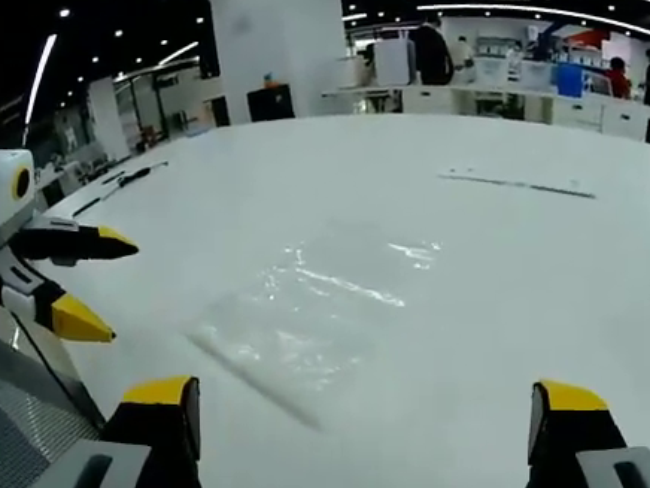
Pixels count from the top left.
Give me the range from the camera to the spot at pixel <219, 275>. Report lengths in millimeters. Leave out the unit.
372
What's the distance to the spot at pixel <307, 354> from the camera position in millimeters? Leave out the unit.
251
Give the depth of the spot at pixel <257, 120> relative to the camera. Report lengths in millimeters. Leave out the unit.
2492
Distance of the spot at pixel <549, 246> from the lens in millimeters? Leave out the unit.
301
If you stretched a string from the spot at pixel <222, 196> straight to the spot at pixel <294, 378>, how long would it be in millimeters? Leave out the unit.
468
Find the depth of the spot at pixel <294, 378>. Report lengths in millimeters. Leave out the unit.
232
